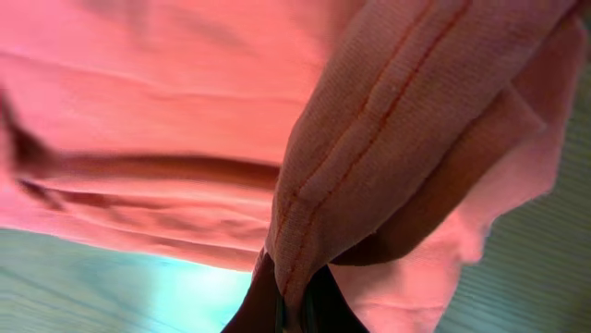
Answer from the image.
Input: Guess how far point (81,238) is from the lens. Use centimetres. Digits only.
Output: 19.3
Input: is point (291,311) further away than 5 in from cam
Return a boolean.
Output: False
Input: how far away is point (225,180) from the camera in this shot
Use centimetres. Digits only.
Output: 16.8
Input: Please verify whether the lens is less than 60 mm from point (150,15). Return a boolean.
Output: False
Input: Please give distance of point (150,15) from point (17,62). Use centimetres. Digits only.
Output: 7.5
